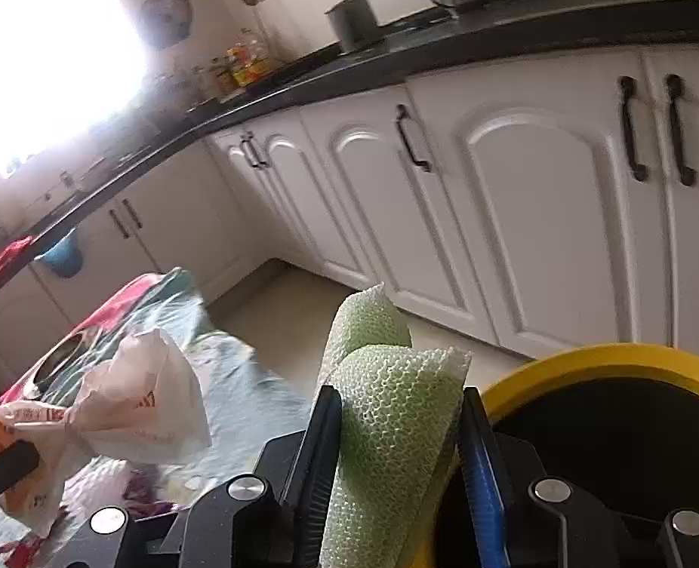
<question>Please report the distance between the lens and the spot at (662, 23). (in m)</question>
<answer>0.310 m.</answer>
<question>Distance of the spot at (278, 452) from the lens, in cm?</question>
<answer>9.4 cm.</answer>
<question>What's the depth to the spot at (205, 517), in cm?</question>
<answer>6.9 cm.</answer>
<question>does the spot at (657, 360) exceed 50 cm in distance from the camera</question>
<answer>No.</answer>
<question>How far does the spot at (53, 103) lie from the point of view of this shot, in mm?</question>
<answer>1794 mm.</answer>
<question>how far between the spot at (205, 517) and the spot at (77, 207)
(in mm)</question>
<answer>1762 mm.</answer>
